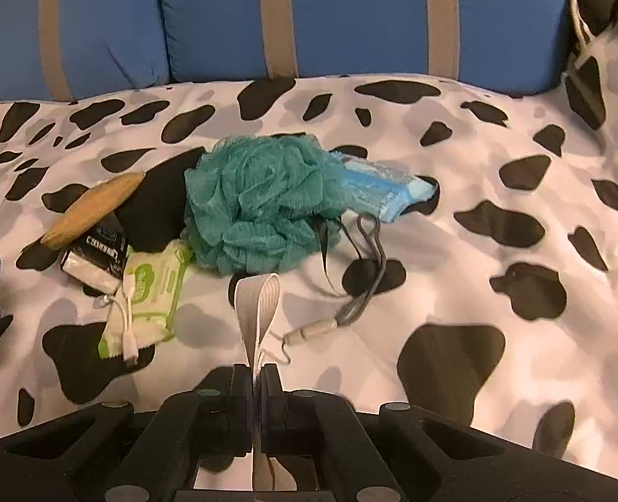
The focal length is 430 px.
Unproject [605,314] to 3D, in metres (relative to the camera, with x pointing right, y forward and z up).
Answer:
(0.222, 0.259, -0.042)

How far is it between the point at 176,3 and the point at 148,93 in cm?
14.9

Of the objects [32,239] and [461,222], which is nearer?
[461,222]

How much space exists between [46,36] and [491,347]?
0.749 meters

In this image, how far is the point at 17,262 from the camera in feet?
1.180

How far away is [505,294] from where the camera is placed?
289 mm

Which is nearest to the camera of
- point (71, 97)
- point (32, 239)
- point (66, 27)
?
point (32, 239)

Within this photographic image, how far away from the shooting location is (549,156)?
1.313ft

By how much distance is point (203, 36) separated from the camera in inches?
21.94

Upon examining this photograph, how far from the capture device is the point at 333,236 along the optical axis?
34.6 centimetres

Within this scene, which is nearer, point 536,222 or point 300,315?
point 300,315

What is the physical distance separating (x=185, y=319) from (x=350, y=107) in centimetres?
32.6

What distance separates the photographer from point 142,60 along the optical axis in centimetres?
58.5

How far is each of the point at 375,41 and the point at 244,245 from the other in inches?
14.72

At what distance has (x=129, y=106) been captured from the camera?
1.924 ft

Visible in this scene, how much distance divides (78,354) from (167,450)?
0.914ft

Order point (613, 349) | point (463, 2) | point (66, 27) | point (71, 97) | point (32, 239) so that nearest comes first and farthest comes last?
point (613, 349), point (32, 239), point (463, 2), point (66, 27), point (71, 97)

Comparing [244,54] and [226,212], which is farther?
[244,54]

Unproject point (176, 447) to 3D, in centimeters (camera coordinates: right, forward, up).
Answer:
(-2.3, 6.7, -3.4)

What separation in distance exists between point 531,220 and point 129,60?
59.2 cm

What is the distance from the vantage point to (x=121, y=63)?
578 mm

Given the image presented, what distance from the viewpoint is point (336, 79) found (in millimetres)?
549

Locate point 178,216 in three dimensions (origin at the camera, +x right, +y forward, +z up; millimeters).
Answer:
(-111, 355, 30)
